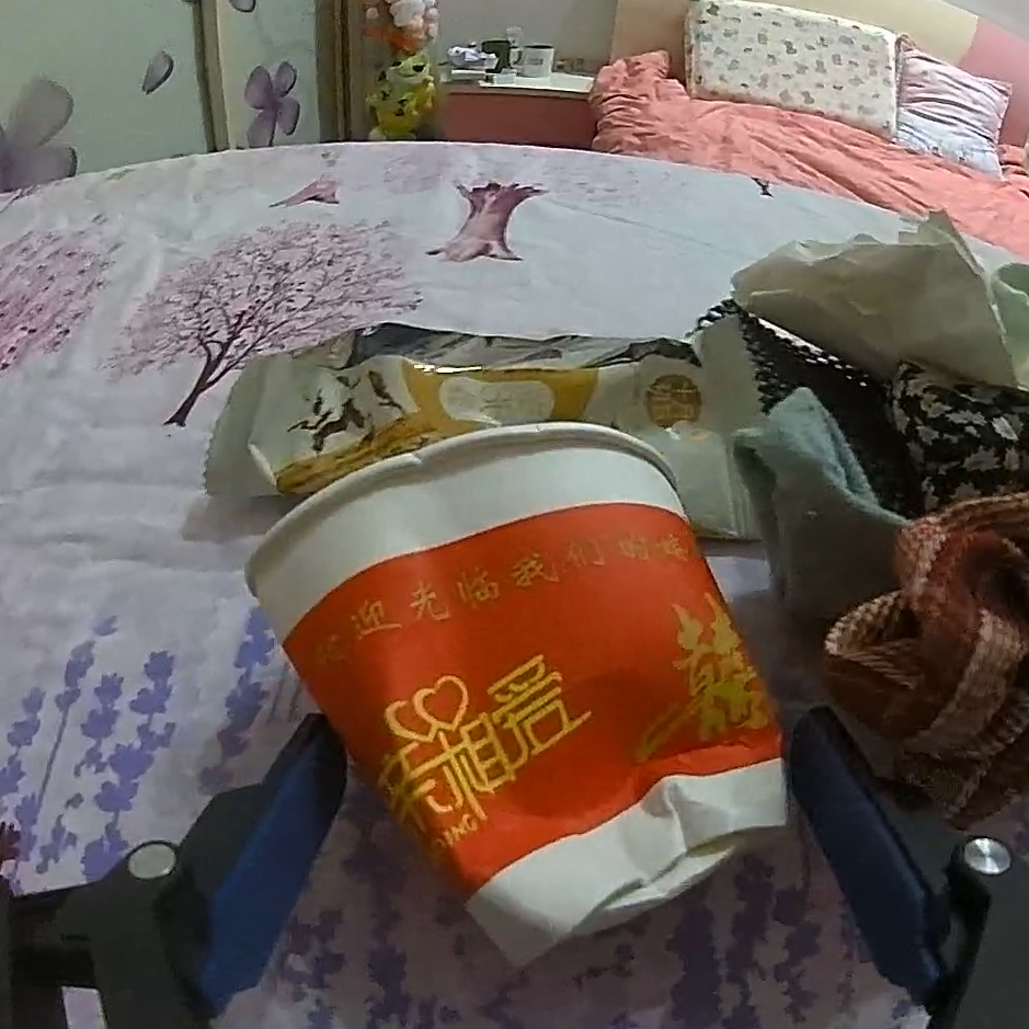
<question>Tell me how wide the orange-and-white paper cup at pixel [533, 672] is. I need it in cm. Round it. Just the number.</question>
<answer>6</answer>
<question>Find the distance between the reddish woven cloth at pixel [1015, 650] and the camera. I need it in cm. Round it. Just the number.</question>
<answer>8</answer>
